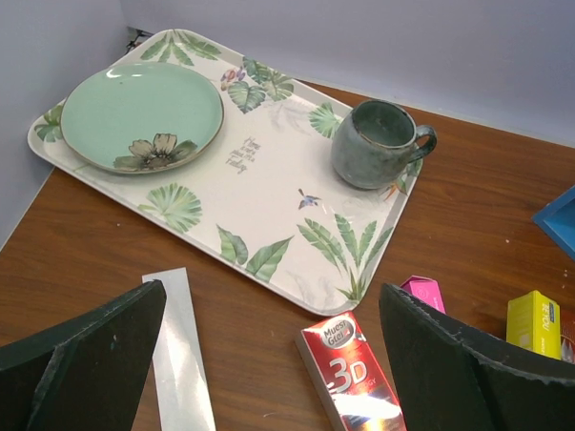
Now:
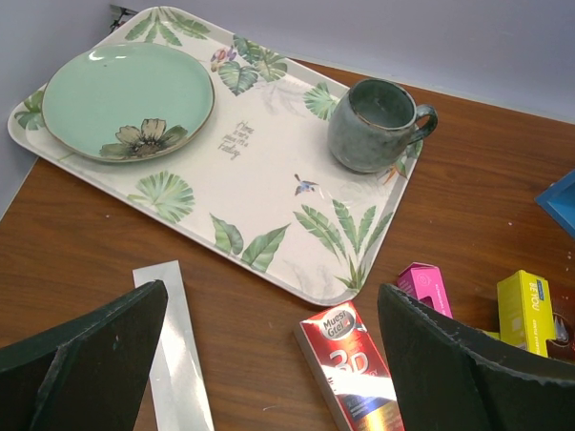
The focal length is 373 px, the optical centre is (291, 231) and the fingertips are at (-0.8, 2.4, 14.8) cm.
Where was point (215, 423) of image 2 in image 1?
[217, 428]
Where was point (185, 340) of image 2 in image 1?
[190, 346]
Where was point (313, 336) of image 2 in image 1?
[313, 344]
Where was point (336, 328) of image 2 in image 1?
[336, 337]
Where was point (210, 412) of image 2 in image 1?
[213, 417]
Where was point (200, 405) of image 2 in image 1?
[203, 410]
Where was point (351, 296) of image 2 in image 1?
[351, 306]
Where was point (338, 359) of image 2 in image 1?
[337, 367]
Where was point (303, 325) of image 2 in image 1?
[304, 333]
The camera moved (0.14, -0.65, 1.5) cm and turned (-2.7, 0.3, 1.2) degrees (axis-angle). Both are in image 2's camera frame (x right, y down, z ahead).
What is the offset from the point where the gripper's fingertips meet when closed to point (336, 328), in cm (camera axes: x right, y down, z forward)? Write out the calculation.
Match in image 1: (336, 337)
Lens distortion: small
With the camera's turn undone = (336, 337) rotated by (2.7, -0.3, -1.2) degrees = (335, 317)
Parallax in y = 317 - 328 = -11 px
Pixels from centre = 317 - 231 = 86 px
Depth = (focal length * move down - pixels from centre * move ahead) / parallax = (373 * (-0.65) - 86 * 1.5) / (-11) = (-242.45 - 129) / (-11) = -371.45 / (-11) = 33.8 cm
Right of the camera = (x - centre x) * depth / focal length = (336 - 291) * 33.8 / 373 = 4.1 cm
Down from the camera = (y - centre y) * depth / focal length = (328 - 231) * 33.8 / 373 = 8.8 cm
From the fingertips = (right, down, depth) - fingertips = (4.1, 8.8, 33.8) - (-0.8, 2.4, 14.8) = (4.9, 6.4, 19.0) cm
Would the fingertips close on that exact spot? no
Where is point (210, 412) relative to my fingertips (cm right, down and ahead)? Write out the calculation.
Match in image 1: (213, 417)
Lens distortion: small
With the camera's turn undone = (213, 417) rotated by (2.7, -0.3, -1.2) degrees = (216, 397)
Parallax in y = 397 - 412 = -15 px
Pixels from centre = 397 - 231 = 166 px
Depth = (focal length * move down - pixels from centre * move ahead) / parallax = (373 * (-0.65) - 166 * 1.5) / (-15) = (-242.45 - 249) / (-15) = -491.45 / (-15) = 32.8 cm
Right of the camera ≈ -7.2 cm
Down from the camera ≈ 16.1 cm
From the fingertips = (right, down, depth) - fingertips = (-7.2, 16.1, 32.8) - (-0.8, 2.4, 14.8) = (-6.4, 13.7, 18.0) cm
Would the fingertips close on that exact spot? no
